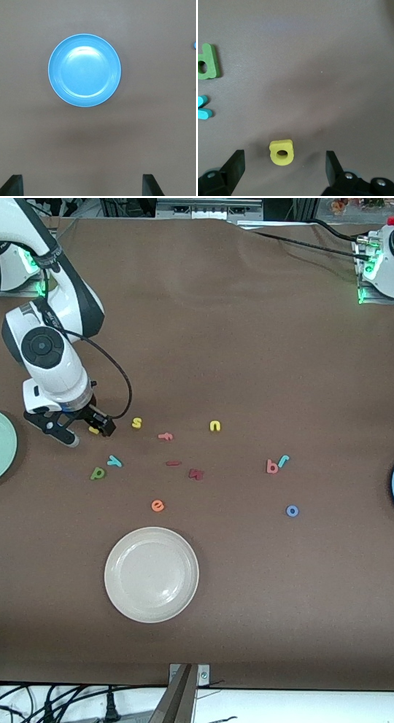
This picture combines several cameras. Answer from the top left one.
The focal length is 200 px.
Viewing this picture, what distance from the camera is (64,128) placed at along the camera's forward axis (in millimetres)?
605

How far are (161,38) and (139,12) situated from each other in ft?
0.304

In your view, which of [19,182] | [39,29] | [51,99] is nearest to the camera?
[19,182]

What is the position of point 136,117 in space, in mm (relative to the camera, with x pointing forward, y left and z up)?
(604, -113, -59)

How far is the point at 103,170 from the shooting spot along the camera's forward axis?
0.636 metres

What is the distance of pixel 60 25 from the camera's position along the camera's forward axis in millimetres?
548

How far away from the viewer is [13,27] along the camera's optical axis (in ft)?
1.789

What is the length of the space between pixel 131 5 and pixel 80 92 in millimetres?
273

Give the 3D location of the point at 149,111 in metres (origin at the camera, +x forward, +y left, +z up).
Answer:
(0.602, -0.153, -0.039)

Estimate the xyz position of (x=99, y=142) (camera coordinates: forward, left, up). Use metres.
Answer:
(0.617, -0.006, -0.136)

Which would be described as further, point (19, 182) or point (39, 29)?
point (39, 29)

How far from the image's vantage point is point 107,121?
0.604 m

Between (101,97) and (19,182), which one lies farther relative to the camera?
(101,97)

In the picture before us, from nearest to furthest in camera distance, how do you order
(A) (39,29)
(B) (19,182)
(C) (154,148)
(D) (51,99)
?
(B) (19,182), (A) (39,29), (D) (51,99), (C) (154,148)

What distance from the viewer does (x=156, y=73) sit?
0.580 m

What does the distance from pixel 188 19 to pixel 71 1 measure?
320mm

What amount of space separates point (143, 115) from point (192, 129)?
0.161m

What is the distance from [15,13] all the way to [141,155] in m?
0.548

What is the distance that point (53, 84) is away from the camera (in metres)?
0.560

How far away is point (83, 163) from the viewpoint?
2.063ft

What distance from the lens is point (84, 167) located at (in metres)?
0.632

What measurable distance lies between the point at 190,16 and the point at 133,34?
16.2 cm

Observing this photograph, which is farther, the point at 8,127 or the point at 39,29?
the point at 8,127
